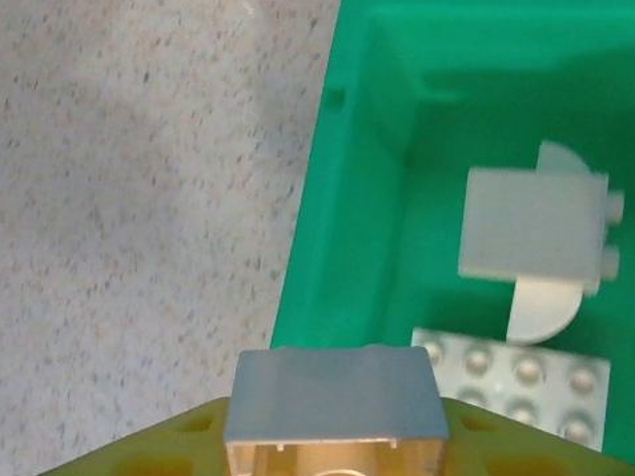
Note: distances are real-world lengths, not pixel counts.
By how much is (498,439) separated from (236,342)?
175mm

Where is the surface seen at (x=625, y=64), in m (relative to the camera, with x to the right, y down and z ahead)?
(0.085, -0.048, 0.141)

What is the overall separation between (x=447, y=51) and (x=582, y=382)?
111 millimetres

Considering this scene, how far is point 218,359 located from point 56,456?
0.108 meters

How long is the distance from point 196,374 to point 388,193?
0.410ft

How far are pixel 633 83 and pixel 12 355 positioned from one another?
12.34 inches

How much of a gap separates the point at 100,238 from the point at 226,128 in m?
0.090

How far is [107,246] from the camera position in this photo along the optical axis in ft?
0.888

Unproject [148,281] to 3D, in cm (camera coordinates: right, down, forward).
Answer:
(-8.3, 2.1, 25.8)

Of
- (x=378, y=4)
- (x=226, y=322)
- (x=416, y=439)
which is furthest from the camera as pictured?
(x=226, y=322)

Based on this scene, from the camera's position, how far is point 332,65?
0.478ft

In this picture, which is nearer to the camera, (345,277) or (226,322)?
(345,277)

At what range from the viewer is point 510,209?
150 millimetres

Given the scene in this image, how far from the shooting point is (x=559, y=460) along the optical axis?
69mm

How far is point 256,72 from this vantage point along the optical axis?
0.817 ft

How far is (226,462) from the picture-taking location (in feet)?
0.234

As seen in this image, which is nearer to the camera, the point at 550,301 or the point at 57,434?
the point at 550,301

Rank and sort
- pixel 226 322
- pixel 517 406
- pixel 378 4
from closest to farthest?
1. pixel 378 4
2. pixel 517 406
3. pixel 226 322

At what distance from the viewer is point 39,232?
0.290m

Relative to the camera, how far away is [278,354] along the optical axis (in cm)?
8.9

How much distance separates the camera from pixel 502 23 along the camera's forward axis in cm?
13.3

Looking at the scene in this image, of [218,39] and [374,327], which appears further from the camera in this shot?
[218,39]

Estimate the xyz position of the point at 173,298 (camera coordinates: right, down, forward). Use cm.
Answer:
(-6.9, 2.9, 25.1)
